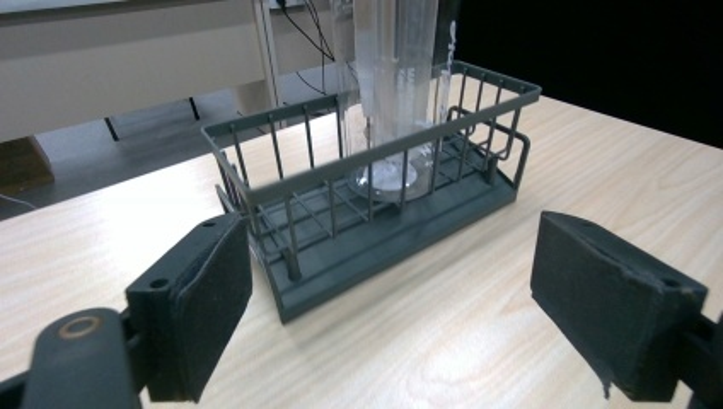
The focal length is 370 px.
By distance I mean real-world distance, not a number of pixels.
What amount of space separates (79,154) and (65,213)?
1.891 m

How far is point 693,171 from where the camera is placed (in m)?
0.370

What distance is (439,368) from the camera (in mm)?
211

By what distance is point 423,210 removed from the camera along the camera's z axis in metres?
0.298

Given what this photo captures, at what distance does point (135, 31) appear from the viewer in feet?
4.400

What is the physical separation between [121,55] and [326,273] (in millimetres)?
1522

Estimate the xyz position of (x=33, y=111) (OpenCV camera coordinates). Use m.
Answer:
(-1.173, -0.333, 1.312)

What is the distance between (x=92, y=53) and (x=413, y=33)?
5.087ft

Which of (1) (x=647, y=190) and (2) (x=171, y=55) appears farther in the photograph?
(2) (x=171, y=55)

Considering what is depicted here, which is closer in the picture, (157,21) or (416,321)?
(416,321)

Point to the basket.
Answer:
[375, 212]

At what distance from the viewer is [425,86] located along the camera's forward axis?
21.7 centimetres

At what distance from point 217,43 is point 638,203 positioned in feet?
5.186

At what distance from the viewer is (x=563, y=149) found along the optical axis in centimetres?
41.3

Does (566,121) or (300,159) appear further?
(566,121)

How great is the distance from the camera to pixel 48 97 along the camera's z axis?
51.65 inches

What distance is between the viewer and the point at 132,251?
0.299 meters

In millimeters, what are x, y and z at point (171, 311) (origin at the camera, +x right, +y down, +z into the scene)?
(-33, 18, 63)
